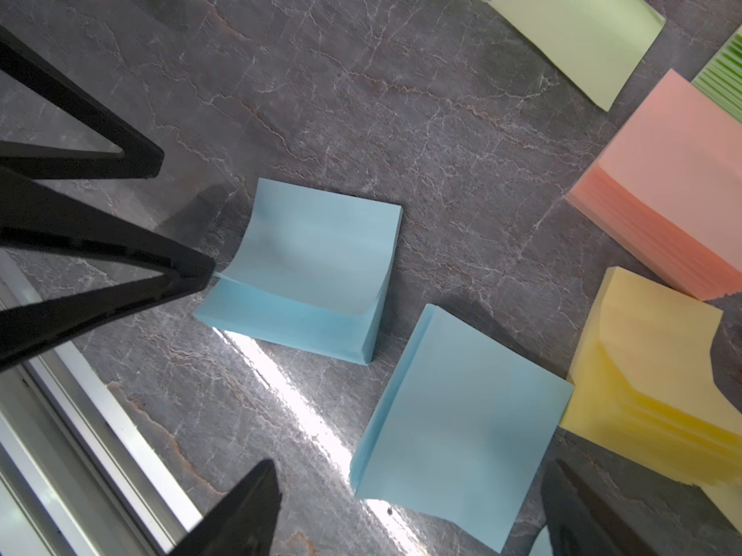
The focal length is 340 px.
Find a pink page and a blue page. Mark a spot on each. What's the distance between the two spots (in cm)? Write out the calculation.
Pink page: at (682, 155), depth ≈ 16.5 cm
Blue page: at (474, 414), depth ≈ 15.7 cm
Gap across the image ≈ 15.5 cm
Depth gap = 16.5 - 15.7 = 0.8 cm
Total distance = sqrt(gap across the image^2 + depth gap^2) = sqrt(15.5^2 + 0.8^2) = 15.5 cm
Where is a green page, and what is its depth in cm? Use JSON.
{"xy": [593, 35], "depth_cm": 18.4}
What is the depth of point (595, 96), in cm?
18.1
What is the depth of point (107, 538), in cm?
17.3
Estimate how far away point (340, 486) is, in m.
0.170
